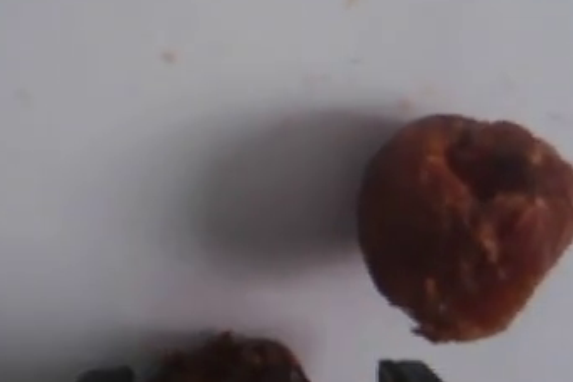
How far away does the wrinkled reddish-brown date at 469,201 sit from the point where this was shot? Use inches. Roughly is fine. Along the camera's viewing axis, the wrinkled reddish-brown date at 469,201 is 4 inches out.
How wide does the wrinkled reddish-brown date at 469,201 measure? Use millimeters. The true width of the wrinkled reddish-brown date at 469,201 is 26 millimeters.
